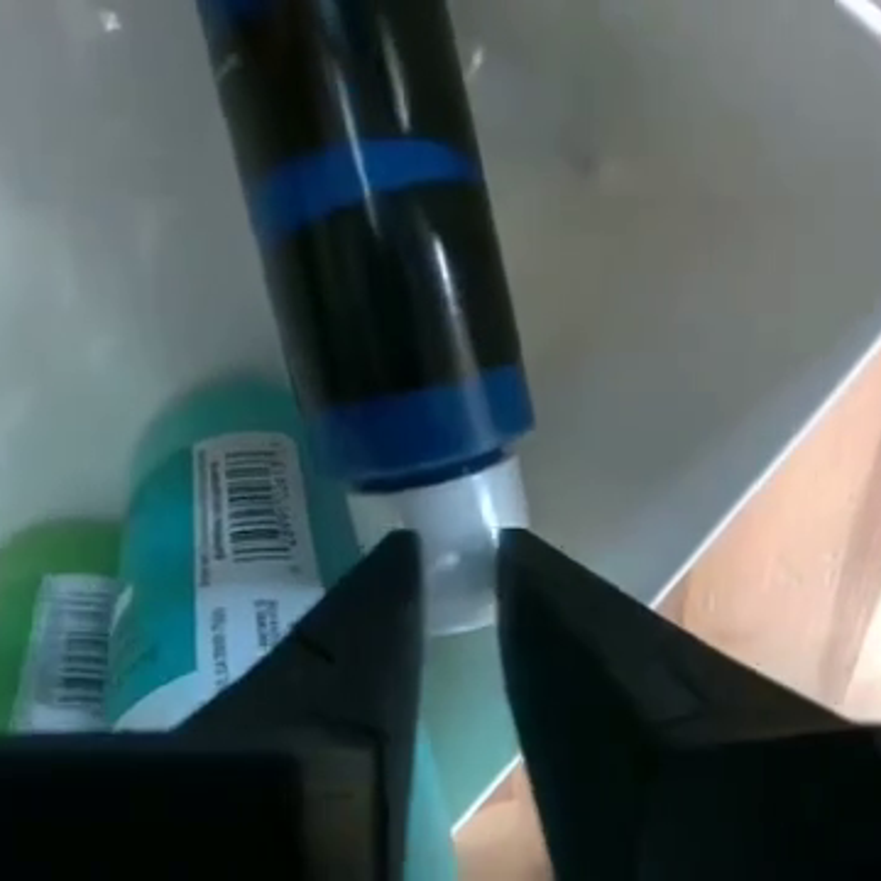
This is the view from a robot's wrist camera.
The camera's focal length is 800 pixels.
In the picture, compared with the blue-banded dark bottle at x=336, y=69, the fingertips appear lower.
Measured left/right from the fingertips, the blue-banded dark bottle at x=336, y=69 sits 1.8 centimetres left.
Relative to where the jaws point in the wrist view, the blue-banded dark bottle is 6.3 centimetres up.
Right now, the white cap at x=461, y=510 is 0.9 centimetres from the gripper tips.
